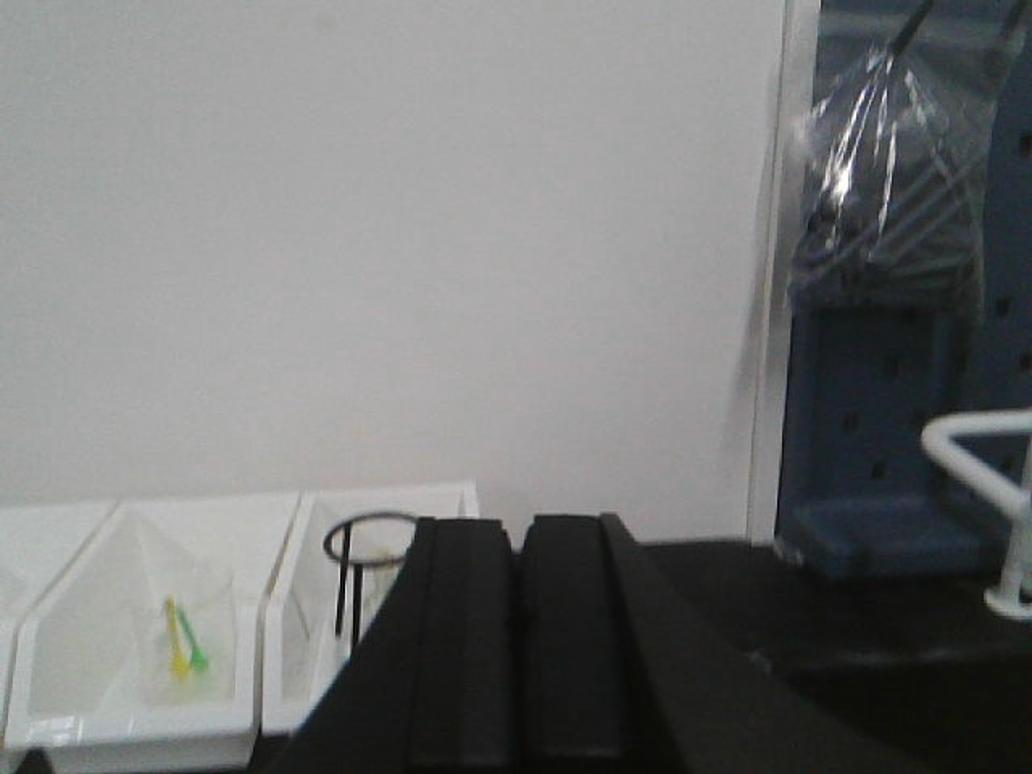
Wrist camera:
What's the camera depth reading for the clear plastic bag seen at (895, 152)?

approximately 27.1 inches

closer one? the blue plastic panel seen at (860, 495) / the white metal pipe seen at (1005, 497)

the white metal pipe

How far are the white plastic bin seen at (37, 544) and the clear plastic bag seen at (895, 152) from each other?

approximately 32.5 inches

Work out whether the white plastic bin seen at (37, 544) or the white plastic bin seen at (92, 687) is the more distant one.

the white plastic bin seen at (37, 544)

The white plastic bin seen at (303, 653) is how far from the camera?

approximately 23.6 inches

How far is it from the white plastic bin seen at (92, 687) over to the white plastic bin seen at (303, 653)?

approximately 6.4 inches

